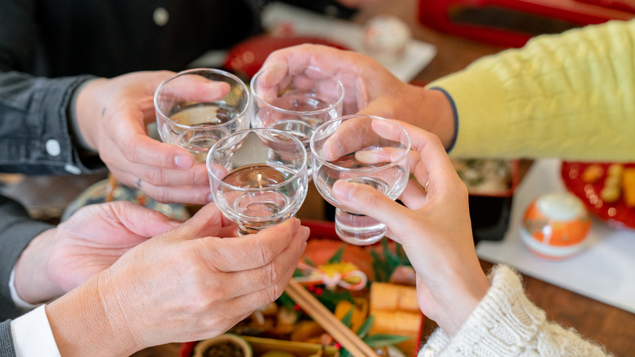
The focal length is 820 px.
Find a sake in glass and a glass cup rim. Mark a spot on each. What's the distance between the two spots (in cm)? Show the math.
Sake in glass: pixel (360, 165), depth: about 57.1 cm
Glass cup rim: pixel (246, 134), depth: about 54.2 cm
Difference across the image: about 7.9 cm
Depth difference = 57.1 - 54.2 = 2.9 cm
Straight-line distance = sqrt(difference across the image^2 + depth difference^2) = sqrt(7.9^2 + 2.9^2) = 8.4 cm
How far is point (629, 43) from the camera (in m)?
0.713
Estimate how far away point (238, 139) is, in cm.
54.2
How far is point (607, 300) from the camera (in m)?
0.682
